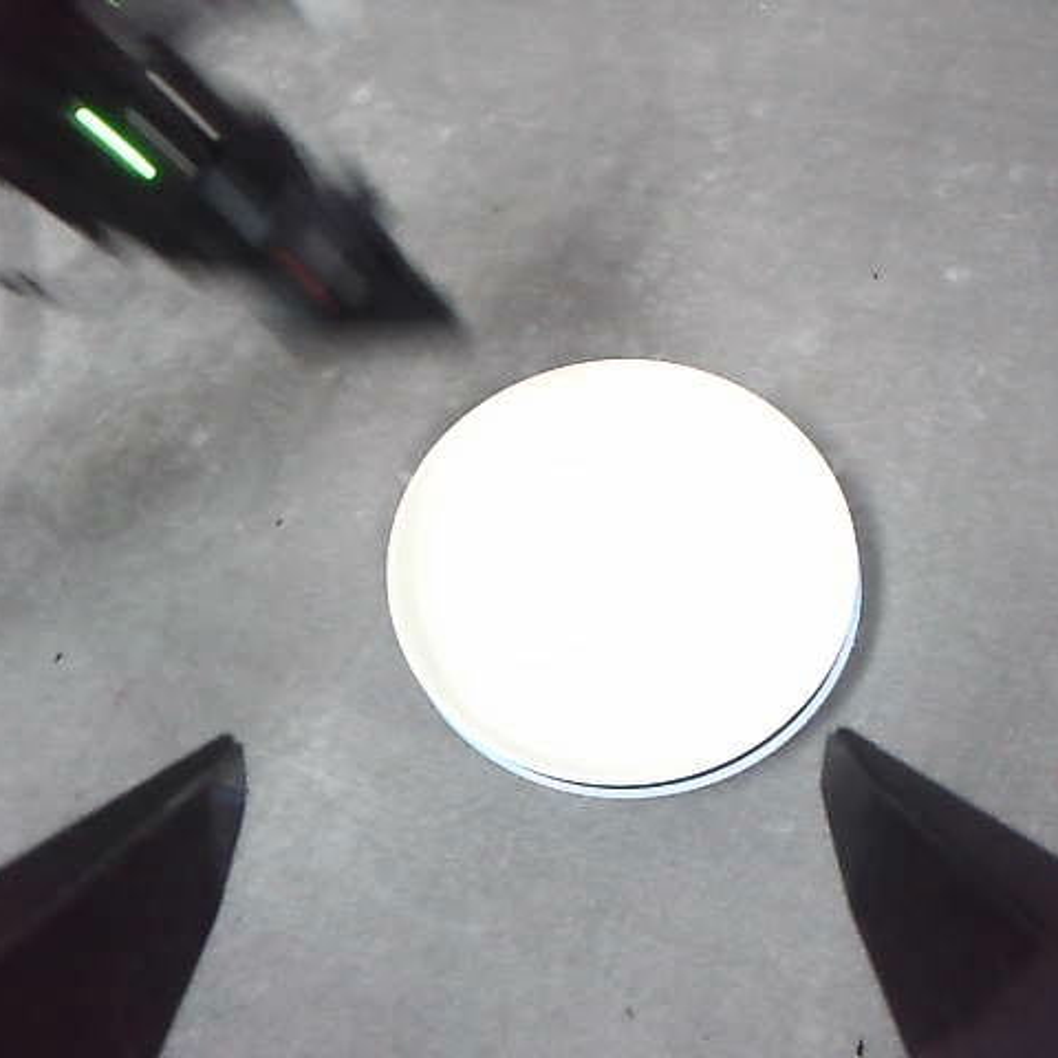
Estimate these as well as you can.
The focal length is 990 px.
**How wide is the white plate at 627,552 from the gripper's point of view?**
8.2 inches

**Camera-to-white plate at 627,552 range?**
18.3 inches

